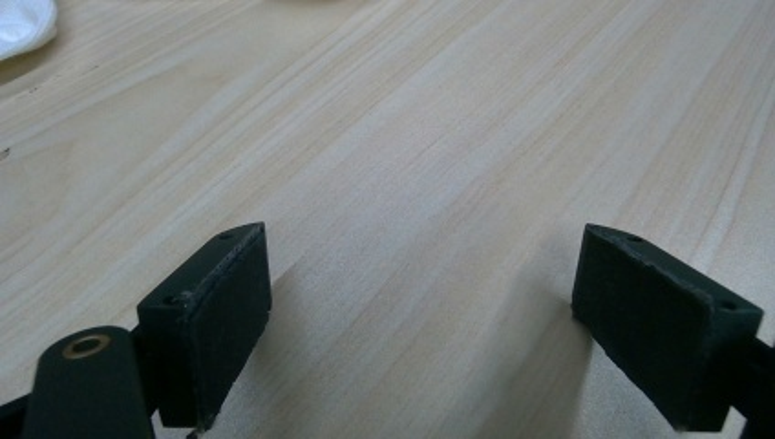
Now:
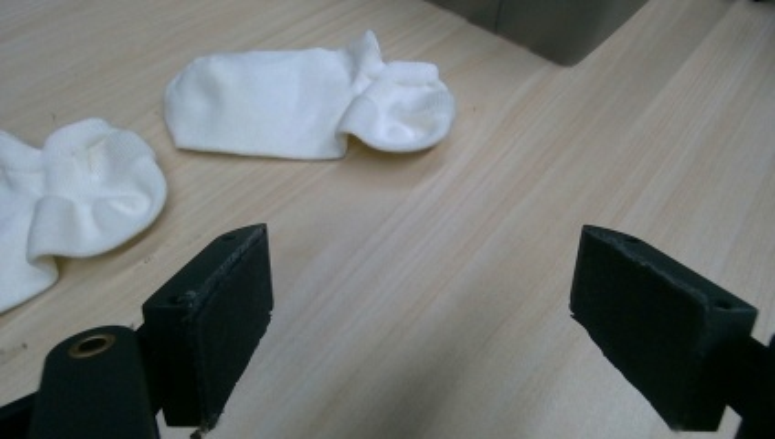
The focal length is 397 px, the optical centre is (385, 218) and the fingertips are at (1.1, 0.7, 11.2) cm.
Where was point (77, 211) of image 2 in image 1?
out of view
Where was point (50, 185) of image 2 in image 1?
out of view
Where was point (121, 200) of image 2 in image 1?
[4, 28]
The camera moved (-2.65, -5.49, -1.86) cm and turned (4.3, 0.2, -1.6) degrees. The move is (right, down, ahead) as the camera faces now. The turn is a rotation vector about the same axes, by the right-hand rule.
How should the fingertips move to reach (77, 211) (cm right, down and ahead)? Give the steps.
In image 1: out of view, so can't triangulate
Depth ≈ 16.1 cm
Right of the camera = (x − centre x) × depth / focal length = (77 − 385) × 16.1 / 397 = -12.5 cm
Down from the camera = (y − centre y) × depth / focal length = (211 − 218) × 16.1 / 397 = -0.3 cm
Offset = (right, down, depth) − fingertips = (-12.5, -0.3, 16.1) − (1.1, 0.7, 11.2) = (-13.6, -1.0, 4.9) cm
Would the fingertips close on that exact spot? no
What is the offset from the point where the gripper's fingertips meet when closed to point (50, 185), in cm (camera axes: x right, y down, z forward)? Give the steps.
In image 1: out of view, so can't triangulate
Depth ≈ 16.7 cm
Right of the camera ≈ -14.3 cm
Down from the camera ≈ -1.4 cm
Offset = (right, down, depth) − fingertips = (-14.3, -1.4, 16.7) − (1.1, 0.7, 11.2) = (-15.4, -2.1, 5.5) cm
Would the fingertips close on that exact spot? no
